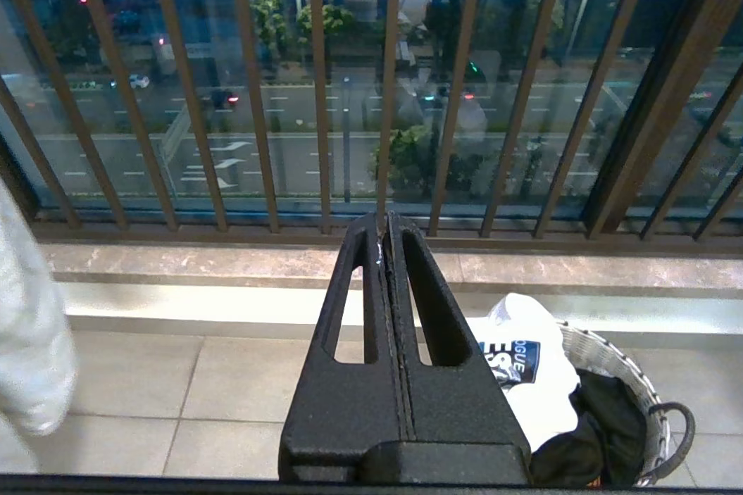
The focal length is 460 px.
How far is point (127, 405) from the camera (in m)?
1.160
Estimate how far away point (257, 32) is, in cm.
80.5
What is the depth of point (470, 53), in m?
0.818
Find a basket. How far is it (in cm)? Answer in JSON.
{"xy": [591, 353], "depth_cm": 91.1}
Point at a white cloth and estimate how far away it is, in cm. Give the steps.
Position in the image: (516, 334)
Endpoints: (501, 301), (566, 432)
Size in the image = sqrt((566 - 501)**2 + (432 - 301)**2) = 146 px
Actual size ~ 25.3 cm
Depth = focal length * actual size / size in the image = 460 * 25.3 / 146 = 79.7 cm
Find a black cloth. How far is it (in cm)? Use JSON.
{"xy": [597, 451], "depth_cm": 76.5}
